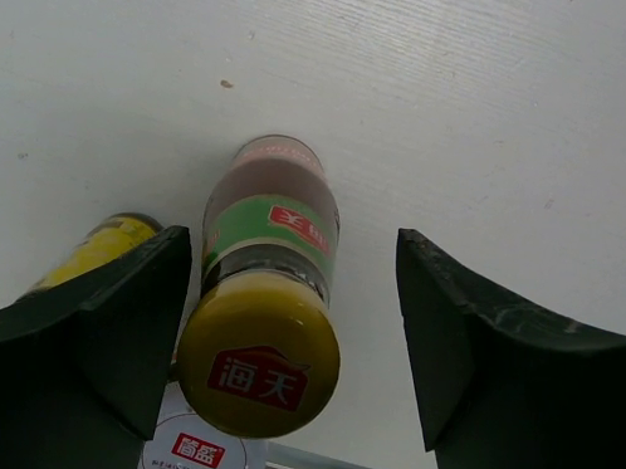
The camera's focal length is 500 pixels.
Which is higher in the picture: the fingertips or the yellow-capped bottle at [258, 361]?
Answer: the fingertips
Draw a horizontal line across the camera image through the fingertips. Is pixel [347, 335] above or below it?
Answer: below
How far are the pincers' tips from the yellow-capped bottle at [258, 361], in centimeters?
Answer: 5.7
